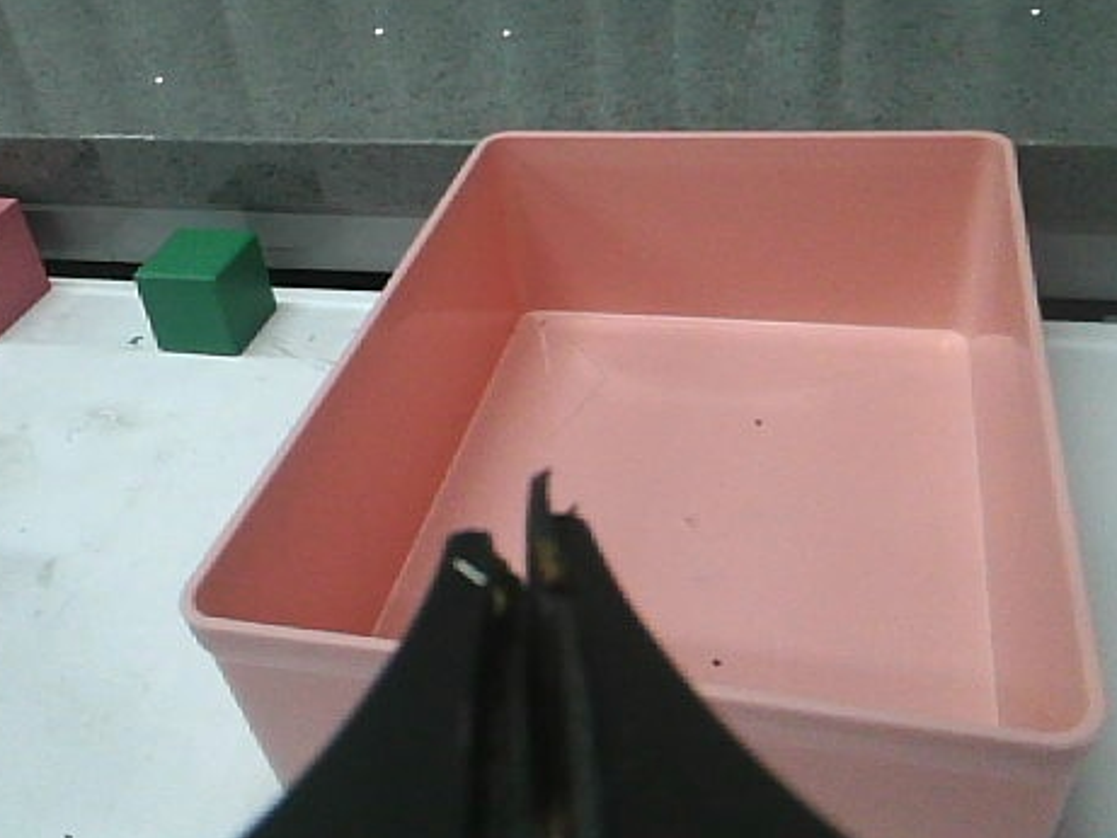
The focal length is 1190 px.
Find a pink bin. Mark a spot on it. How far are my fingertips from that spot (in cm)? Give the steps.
Where the fingertips would meet: at (529, 619), depth ~ 11.7 cm
Pink bin: at (762, 345), depth ~ 57.5 cm
Ahead = object depth - fingertip depth = 57.5 - 11.7 = 45.8 cm
Right of the fingertips ~ 12.4 cm
Down from the fingertips ~ -0.6 cm
Total distance = sqrt(ahead**2 + right**2 + down**2) = sqrt(45.8**2 + 12.4**2 + (-0.6)**2) = 47.5 cm
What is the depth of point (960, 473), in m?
0.488
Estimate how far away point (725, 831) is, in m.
0.067
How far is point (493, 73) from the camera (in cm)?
66.7
